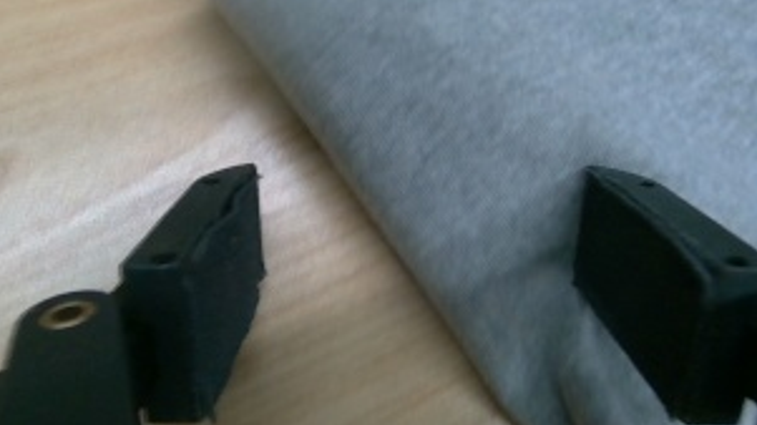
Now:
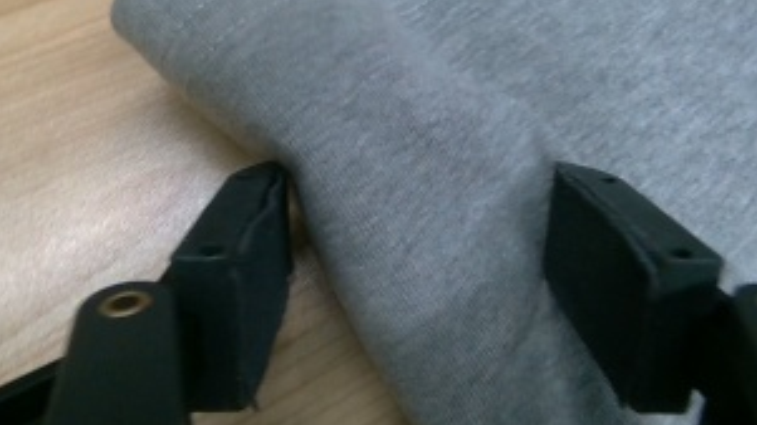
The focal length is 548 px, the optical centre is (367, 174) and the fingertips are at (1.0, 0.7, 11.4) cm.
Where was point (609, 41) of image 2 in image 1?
out of view
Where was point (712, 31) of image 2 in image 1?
[720, 1]
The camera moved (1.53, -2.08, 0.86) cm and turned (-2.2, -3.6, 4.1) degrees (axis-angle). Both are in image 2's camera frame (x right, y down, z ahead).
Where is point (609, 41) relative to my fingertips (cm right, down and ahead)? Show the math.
Match in image 1: out of view, so can't triangulate
Depth by eye ~ 10.6 cm
Right of the camera = (x - centre x) * depth / focal length = (609 - 367) * 10.6 / 548 = 4.7 cm
Down from the camera = (y - centre y) * depth / focal length = (41 - 174) * 10.6 / 548 = -2.6 cm
Offset = (right, down, depth) - fingertips = (4.7, -2.6, 10.6) - (1.0, 0.7, 11.4) = (3.7, -3.3, -0.8) cm
Between the fingers? no
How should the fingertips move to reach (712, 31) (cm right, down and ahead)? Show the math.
Match in image 1: (720, 1)
Lens distortion: small
Without the rotation = (720, 1) rotated by (2.2, 3.6, -4.1) degrees = (761, -58)
Parallax in y = -58 - 31 = -89 px
Pixels from centre = -58 - 174 = -232 px
Depth = (focal length * move down - pixels from centre * move ahead) / parallax = (548 * (-2.08) - (-232) * 0.86) / (-89) = (-1139.84 - (-199.52)) / (-89) = -940.32 / (-89) = 10.6 cm
Right of the camera = (x - centre x) * depth / focal length = (712 - 367) * 10.6 / 548 = 6.7 cm
Down from the camera = (y - centre y) * depth / focal length = (31 - 174) * 10.6 / 548 = -2.8 cm
Offset = (right, down, depth) - fingertips = (6.7, -2.8, 10.6) - (1.0, 0.7, 11.4) = (5.7, -3.5, -0.8) cm
Between the fingers? no
